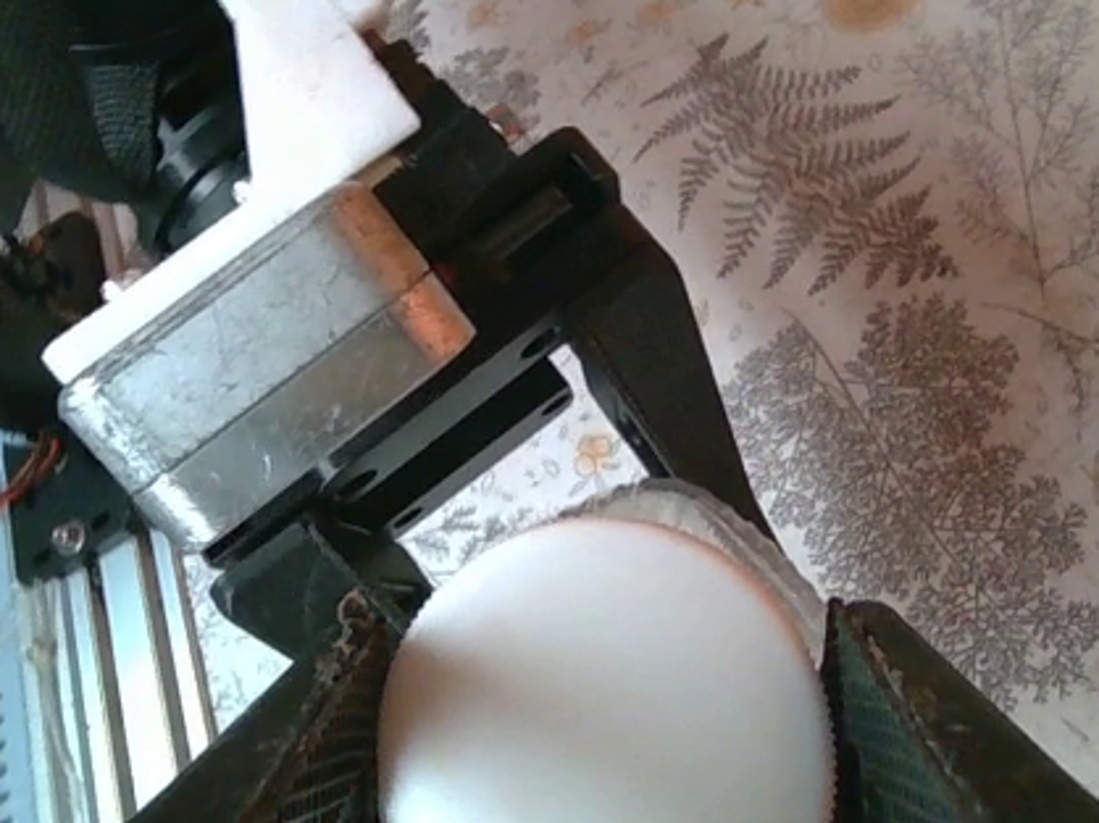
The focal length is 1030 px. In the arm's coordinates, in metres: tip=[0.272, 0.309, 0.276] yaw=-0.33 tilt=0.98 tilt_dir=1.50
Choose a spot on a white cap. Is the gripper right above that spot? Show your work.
White cap: at (603, 732)
Where the gripper would land: (601, 665)
Error right in the image ≈ 0.004 m
Error up in the image ≈ -0.007 m
Image right, in the arm's axes = (cos(yaw), sin(yaw)) = (cos(-0.33), sin(-0.33)) = (0.946, -0.324)
Image up, in the arm's axes = (-sin(yaw), cos(yaw)) = (0.324, 0.946)
Move = error right * image right + error up * image up = 0.004 * (0.946, -0.324) + (-0.007) * (0.324, 0.946) = (0.002, -0.008) m
New position = tip + move = (0.272, 0.309) + (0.002, -0.008) = (0.274, 0.301) m
Distance to move = sqrt(0.002^2 + (-0.008)^2) = 0.008 m
Lined up (within 0.02 m)? 0.008 < 0.02, so yes
